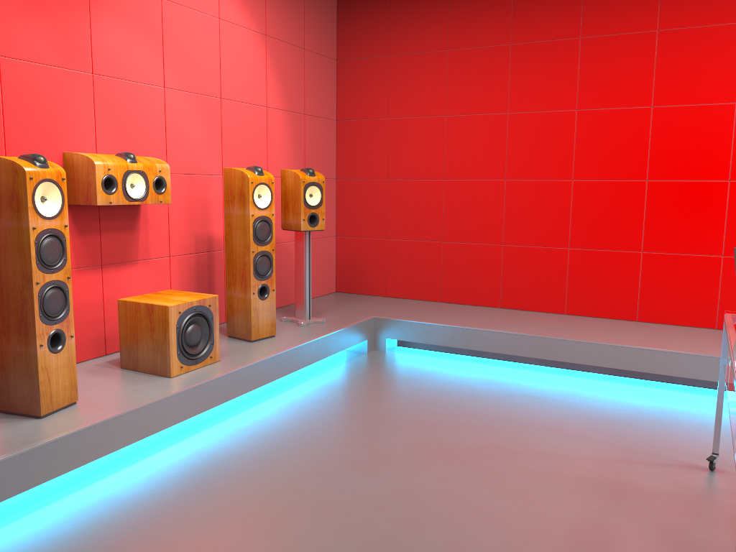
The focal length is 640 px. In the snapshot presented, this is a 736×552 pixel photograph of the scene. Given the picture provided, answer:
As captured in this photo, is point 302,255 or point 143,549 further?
point 302,255

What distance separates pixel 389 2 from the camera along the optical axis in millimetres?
5148

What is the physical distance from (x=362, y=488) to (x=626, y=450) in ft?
4.18

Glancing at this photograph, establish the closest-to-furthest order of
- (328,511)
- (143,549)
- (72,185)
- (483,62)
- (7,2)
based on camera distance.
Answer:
(143,549) < (328,511) < (7,2) < (72,185) < (483,62)

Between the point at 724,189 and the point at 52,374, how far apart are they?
4.10 meters

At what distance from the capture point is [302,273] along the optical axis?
4356mm

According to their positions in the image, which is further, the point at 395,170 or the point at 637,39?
the point at 395,170

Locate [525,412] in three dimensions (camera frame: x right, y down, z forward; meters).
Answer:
(0.84, 0.73, 3.41)

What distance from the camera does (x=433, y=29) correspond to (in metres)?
5.01

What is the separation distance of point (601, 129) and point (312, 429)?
2.98m

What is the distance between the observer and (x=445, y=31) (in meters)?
4.96

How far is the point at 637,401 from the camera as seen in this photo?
361 cm

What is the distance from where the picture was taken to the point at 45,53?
306 centimetres

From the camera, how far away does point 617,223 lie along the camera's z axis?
4.55 m

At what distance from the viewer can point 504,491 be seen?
2.51 m

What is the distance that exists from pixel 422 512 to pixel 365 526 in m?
0.23

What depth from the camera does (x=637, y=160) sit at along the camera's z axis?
4439mm

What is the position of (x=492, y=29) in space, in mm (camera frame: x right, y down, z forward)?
(937, -1856, 4791)

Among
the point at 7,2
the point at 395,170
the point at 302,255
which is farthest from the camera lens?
the point at 395,170

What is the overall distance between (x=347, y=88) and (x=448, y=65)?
2.99 ft

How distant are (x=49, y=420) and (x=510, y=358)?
293 centimetres

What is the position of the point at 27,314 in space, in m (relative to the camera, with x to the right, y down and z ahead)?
(-1.34, 0.15, 2.50)

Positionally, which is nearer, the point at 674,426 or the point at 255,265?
the point at 674,426
